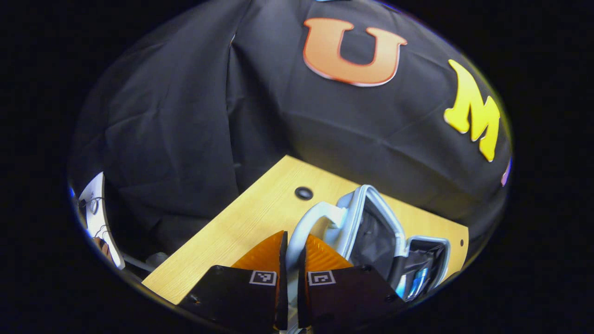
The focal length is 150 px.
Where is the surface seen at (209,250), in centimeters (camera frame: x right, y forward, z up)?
(-18.3, 22.5, -19.7)

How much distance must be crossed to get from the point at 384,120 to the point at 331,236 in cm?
34.4

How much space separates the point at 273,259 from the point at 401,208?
49.4cm

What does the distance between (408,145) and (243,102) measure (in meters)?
0.550

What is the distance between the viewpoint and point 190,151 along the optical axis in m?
0.446

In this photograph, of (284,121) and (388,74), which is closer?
(388,74)

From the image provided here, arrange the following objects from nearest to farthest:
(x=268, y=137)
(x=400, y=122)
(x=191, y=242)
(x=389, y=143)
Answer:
1. (x=191, y=242)
2. (x=400, y=122)
3. (x=389, y=143)
4. (x=268, y=137)

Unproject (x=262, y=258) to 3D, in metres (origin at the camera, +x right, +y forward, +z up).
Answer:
(-0.025, 0.087, -0.074)

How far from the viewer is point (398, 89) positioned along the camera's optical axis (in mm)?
256

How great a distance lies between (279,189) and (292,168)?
110 mm

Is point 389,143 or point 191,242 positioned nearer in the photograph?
point 191,242

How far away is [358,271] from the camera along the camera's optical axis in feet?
0.201

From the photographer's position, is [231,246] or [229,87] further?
[229,87]

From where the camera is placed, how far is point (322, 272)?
2.55 inches

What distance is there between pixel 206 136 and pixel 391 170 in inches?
25.31

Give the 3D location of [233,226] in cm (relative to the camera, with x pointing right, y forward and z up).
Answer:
(-14.3, 29.0, -15.0)

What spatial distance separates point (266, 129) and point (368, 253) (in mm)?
522

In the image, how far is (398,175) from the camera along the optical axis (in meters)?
0.379

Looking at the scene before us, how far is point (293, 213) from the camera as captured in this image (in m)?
0.352

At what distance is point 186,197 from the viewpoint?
0.503 m

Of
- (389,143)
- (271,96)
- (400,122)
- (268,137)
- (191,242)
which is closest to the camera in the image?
(191,242)

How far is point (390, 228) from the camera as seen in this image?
0.261 meters

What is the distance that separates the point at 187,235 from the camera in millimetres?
458
